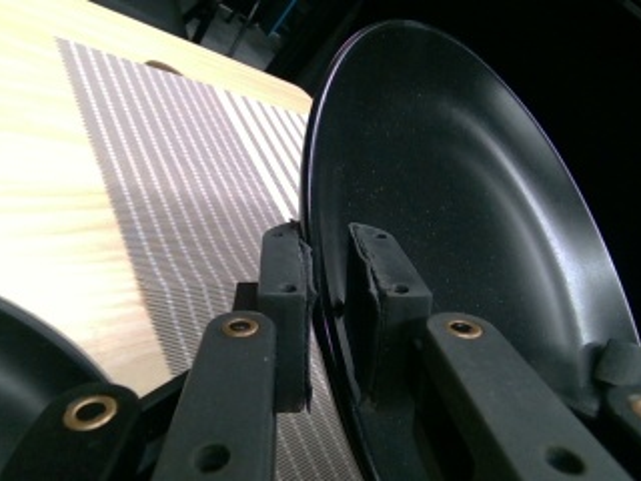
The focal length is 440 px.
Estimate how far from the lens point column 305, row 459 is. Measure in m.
0.239 m

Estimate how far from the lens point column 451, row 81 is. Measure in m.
0.219 m

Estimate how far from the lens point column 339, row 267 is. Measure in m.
0.117 m

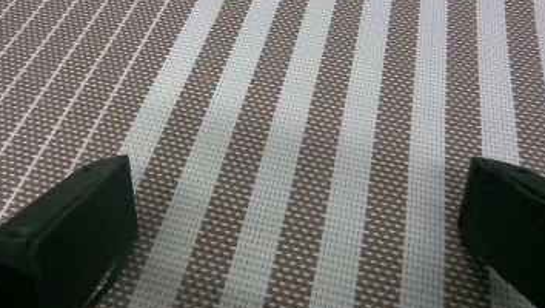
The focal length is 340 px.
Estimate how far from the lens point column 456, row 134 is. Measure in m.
0.111 m

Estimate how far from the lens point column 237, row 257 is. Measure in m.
0.094 m

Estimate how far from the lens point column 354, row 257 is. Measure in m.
0.094 m

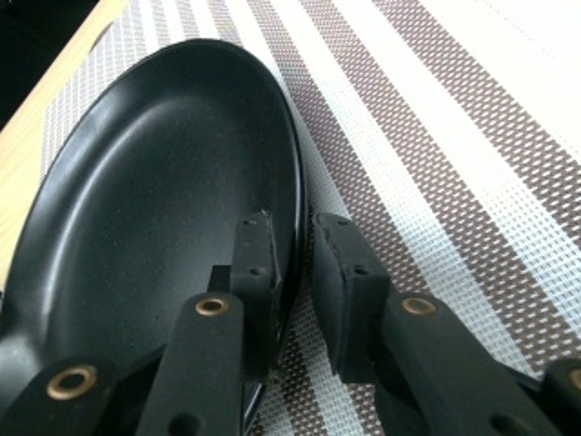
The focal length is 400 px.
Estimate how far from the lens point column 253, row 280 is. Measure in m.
0.074 m

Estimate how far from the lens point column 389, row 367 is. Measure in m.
0.070 m

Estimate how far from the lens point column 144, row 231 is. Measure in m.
0.199 m

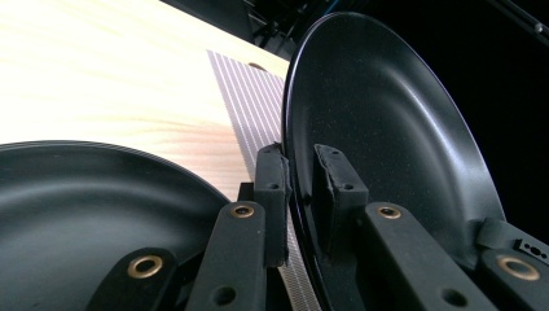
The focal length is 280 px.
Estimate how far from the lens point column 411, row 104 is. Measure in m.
0.228 m

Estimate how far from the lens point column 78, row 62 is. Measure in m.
0.238 m

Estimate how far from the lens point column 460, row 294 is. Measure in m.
0.046 m

